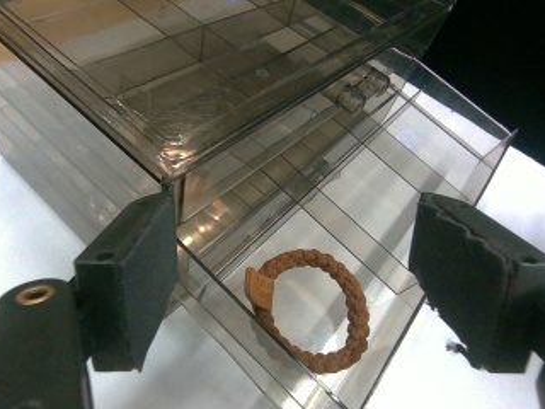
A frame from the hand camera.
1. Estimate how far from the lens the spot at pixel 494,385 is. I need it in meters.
0.199 meters
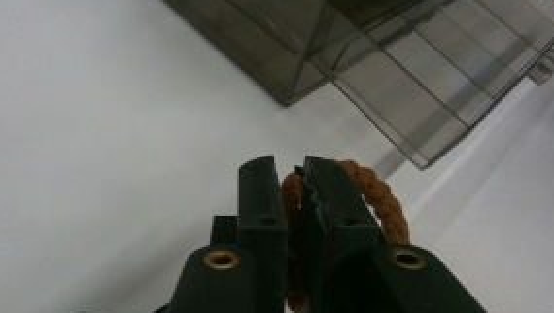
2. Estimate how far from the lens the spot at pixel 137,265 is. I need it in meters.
0.167 meters
